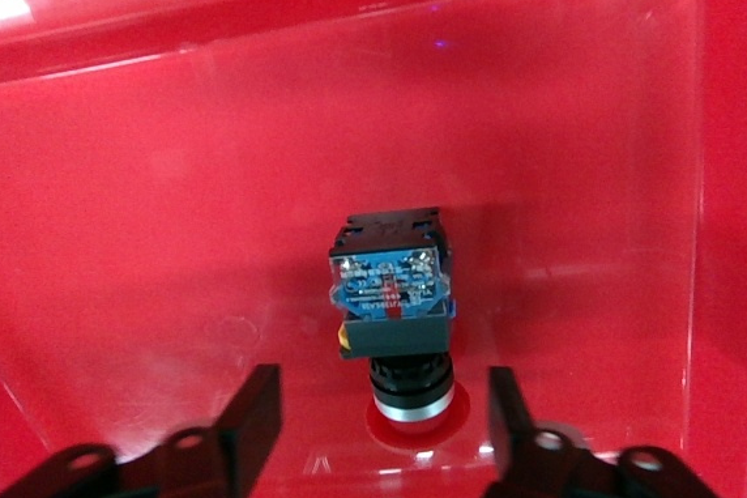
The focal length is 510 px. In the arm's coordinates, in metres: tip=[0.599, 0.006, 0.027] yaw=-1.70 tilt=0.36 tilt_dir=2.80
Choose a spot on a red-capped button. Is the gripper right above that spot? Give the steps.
Red-capped button: at (392, 303)
Spot straight below the gripper: (386, 372)
Gap right in the picture ≈ 0.003 m
Gap up in the picture ≈ 0.030 m
Picture right, in the arm's axes = (cos(yaw), sin(yaw)) = (cos(-1.70), sin(-1.70)) = (-0.129, -0.992)
Picture up, in the arm's axes = (-sin(yaw), cos(yaw)) = (0.992, -0.129)
Move = gap right × picture right + gap up × picture up = 0.003 × (-0.129, -0.992) + 0.030 × (0.992, -0.129) = (0.029, -0.007) m
New position = tip + move = (0.599, 0.006) + (0.029, -0.007) = (0.628, -0.001) m
Length of the move = √(0.029² + (-0.007)²) = 0.030 m
Lined up (within 0.02 m)? 0.030 ≥ 0.02, so no
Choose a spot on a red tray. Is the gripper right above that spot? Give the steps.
Red tray: at (150, 139)
Spot straight below the gripper: (386, 372)
Gap right in the picture ≈ -0.080 m
Gap up in the picture ≈ 0.072 m
Picture right, in the arm's axes = (cos(yaw), sin(yaw)) = (cos(-1.70), sin(-1.70)) = (-0.129, -0.992)
Picture up, in the arm's axes = (-sin(yaw), cos(yaw)) = (0.992, -0.129)
Move = gap right × picture right + gap up × picture up = -0.080 × (-0.129, -0.992) + 0.072 × (0.992, -0.129) = (0.082, 0.070) m
New position = tip + move = (0.599, 0.006) + (0.082, 0.070) = (0.681, 0.076) m
Length of the move = √(0.082² + 0.070²) = 0.108 m
Lined up (within 0.02 m)? 0.108 ≥ 0.02, so no
